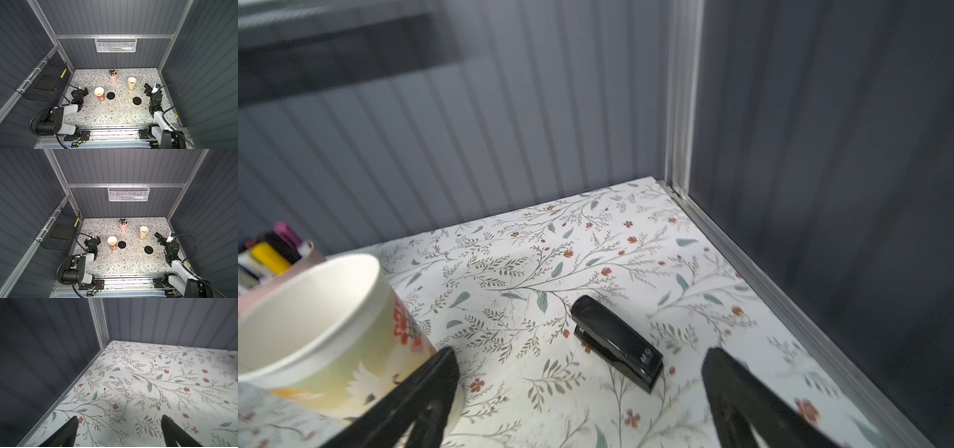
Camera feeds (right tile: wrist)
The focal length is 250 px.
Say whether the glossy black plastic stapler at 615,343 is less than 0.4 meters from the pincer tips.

yes

